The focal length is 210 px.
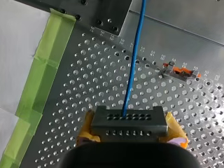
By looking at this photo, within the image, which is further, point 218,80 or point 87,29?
point 87,29

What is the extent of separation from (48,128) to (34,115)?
0.036m

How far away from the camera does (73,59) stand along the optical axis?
401 mm

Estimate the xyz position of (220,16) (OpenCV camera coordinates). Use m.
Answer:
(0.187, -0.116, 0.356)

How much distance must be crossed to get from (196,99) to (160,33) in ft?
0.440

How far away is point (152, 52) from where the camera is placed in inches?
14.84

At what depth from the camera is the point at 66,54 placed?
1.323 ft

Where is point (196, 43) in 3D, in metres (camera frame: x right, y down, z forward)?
(0.148, -0.071, 0.364)

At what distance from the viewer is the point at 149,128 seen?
11.4cm

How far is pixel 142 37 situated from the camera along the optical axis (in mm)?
379

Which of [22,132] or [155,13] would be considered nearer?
[155,13]

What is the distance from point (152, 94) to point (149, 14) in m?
0.144

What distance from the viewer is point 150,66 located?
1.239ft

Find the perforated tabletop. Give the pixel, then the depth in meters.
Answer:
(222, 115), 0.359 meters

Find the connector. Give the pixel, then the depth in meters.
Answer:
(129, 121), 0.119 meters

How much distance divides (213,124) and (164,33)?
0.182m

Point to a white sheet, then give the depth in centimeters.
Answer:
(1,52), 42.6 centimeters

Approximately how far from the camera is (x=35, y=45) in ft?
1.356

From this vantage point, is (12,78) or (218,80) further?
(12,78)

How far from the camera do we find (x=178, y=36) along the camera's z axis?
1.209 ft
